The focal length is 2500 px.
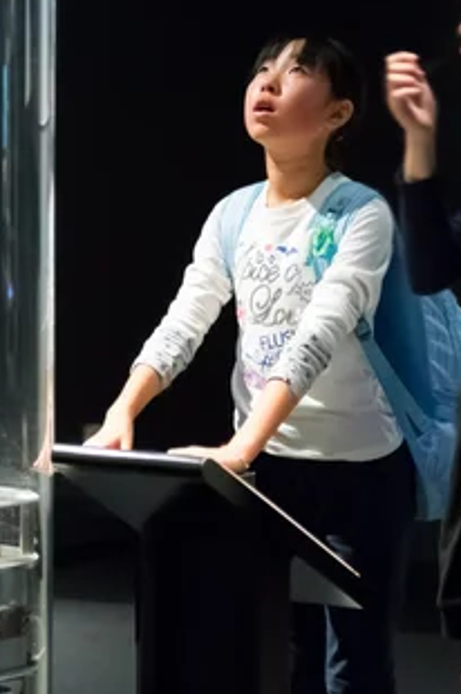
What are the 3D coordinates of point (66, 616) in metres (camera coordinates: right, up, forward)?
(-0.39, -0.64, 5.95)

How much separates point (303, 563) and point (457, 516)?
1.82 ft

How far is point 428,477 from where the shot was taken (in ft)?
11.8

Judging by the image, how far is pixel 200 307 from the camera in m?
3.58

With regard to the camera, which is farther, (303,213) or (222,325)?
(222,325)

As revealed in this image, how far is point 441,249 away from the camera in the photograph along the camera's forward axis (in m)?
3.21

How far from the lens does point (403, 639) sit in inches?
229

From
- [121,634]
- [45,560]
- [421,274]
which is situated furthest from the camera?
[121,634]

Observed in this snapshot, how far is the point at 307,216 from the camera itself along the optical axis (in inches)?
138

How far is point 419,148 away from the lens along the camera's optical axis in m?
3.18

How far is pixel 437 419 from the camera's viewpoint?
3.58m

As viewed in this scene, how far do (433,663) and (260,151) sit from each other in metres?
1.62

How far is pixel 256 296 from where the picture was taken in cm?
351

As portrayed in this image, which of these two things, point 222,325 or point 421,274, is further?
point 222,325

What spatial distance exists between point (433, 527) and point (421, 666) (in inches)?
40.8

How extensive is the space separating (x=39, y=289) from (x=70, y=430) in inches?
157

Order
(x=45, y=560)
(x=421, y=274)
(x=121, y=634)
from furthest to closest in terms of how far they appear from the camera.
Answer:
(x=121, y=634) > (x=421, y=274) > (x=45, y=560)

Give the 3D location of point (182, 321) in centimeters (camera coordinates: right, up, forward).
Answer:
(-7, 4, 355)

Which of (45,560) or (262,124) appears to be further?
(262,124)

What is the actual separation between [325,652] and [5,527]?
56.0 inches

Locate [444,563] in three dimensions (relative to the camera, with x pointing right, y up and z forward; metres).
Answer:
(0.27, -0.27, 3.17)

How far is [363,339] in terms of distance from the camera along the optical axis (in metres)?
3.54

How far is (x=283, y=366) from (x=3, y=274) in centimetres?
100
